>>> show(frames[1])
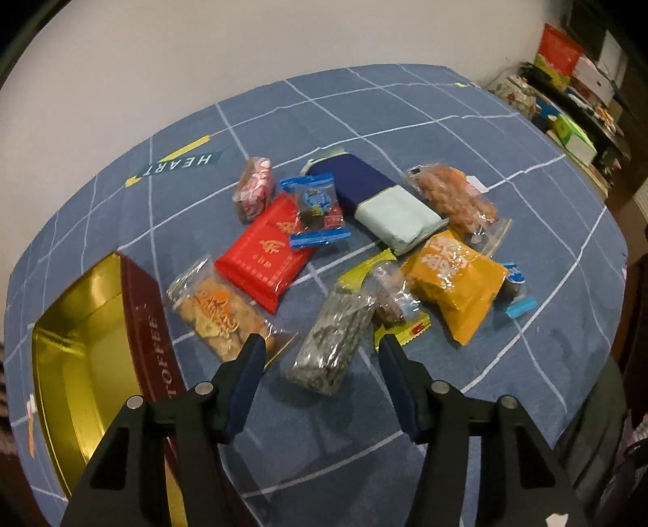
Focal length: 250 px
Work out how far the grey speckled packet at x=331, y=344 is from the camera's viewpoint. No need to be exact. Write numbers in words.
Five inches
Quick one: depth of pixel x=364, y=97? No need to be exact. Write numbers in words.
Twelve inches
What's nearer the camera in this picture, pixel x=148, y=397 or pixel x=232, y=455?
Pixel x=148, y=397
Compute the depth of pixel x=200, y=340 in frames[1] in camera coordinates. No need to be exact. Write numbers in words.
Six inches
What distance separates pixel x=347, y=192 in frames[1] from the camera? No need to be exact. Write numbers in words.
Seven inches
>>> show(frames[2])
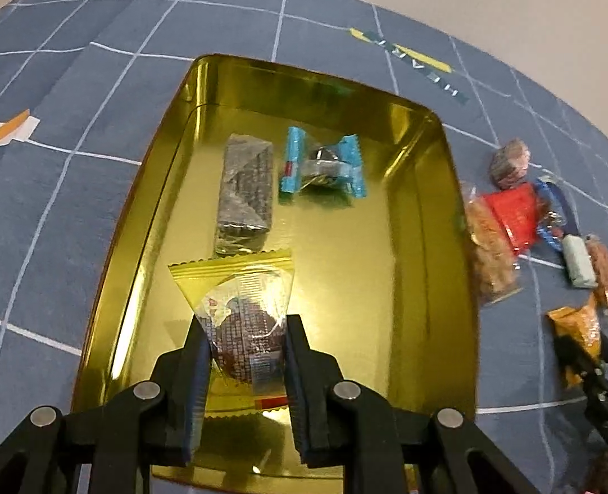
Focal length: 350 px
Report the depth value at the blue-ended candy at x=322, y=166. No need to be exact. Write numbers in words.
Eight inches
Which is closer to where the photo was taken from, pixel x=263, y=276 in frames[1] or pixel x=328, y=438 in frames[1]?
Pixel x=328, y=438 in frames[1]
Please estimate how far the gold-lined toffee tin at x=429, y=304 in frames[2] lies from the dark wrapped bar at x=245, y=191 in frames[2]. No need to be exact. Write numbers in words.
Five inches
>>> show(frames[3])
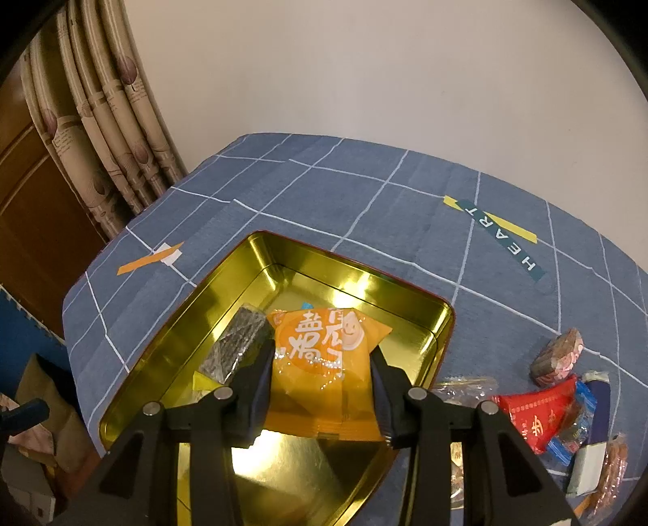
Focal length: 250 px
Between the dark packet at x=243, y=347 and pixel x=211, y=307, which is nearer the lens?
The dark packet at x=243, y=347
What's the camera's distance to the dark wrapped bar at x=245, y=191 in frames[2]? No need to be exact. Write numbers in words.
Seven inches
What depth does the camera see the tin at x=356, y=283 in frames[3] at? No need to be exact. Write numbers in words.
Seven inches
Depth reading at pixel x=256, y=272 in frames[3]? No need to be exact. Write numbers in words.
Nine inches
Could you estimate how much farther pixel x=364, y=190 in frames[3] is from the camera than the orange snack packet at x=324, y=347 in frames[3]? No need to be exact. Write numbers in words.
Eight inches
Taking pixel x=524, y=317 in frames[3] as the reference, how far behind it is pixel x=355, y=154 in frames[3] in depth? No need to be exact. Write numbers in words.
Eight inches
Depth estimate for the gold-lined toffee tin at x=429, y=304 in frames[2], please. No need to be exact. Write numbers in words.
Eight inches
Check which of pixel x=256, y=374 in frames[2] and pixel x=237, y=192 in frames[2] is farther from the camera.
Pixel x=237, y=192 in frames[2]
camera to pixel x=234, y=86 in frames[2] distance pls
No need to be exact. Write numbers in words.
Nine inches
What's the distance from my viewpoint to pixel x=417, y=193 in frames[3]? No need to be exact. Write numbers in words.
Eleven inches
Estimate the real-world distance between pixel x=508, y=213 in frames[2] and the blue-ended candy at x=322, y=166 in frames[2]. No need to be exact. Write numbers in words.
Seven inches
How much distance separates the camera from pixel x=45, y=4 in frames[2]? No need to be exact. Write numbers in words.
Ten inches
